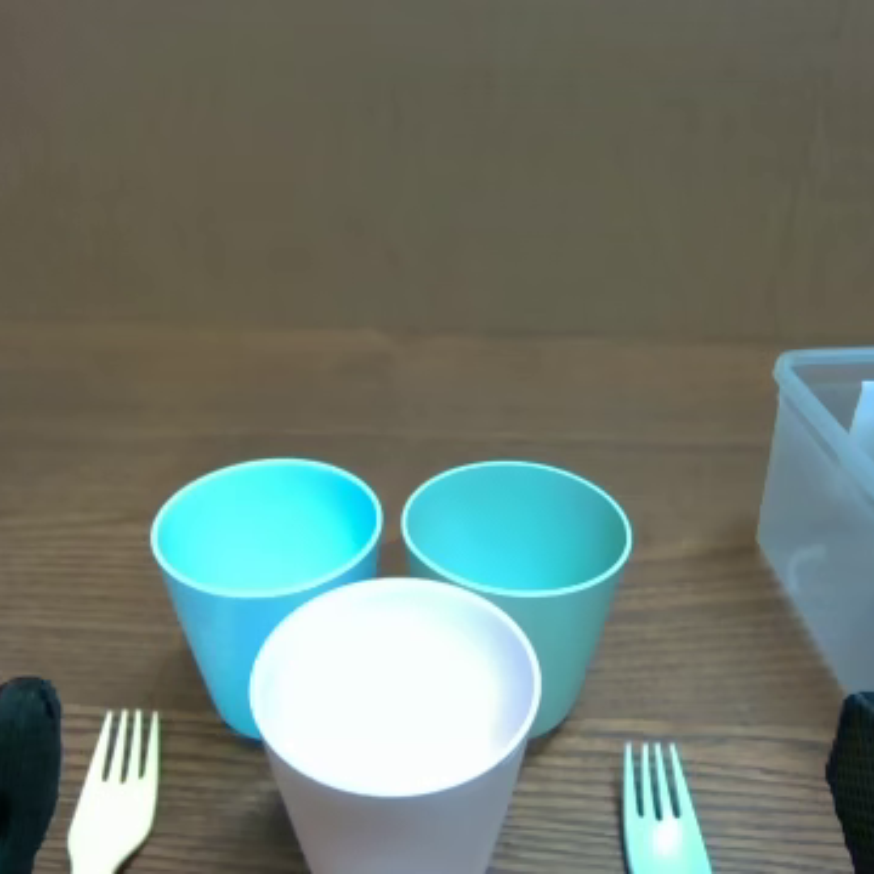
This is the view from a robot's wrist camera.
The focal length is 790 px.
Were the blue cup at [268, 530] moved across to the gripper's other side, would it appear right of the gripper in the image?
yes
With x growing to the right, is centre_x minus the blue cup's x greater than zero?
yes
